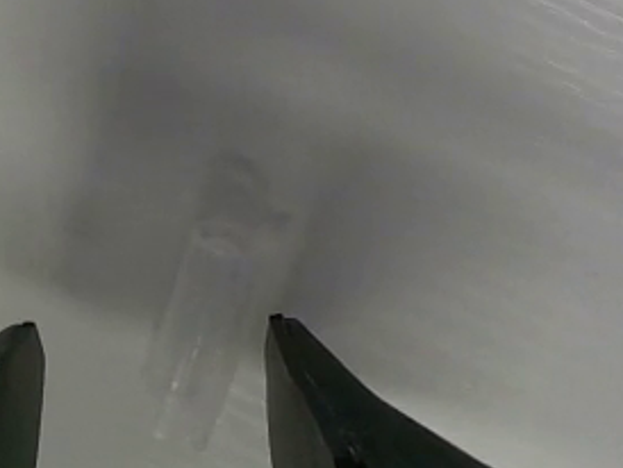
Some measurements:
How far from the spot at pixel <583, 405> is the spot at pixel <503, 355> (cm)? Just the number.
1.5
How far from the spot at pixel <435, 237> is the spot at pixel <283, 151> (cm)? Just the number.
2.7
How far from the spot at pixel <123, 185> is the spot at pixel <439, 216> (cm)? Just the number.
5.2
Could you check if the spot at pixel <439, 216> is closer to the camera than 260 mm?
yep
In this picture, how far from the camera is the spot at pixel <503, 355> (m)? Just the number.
0.150
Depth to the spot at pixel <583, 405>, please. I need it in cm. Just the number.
15.1
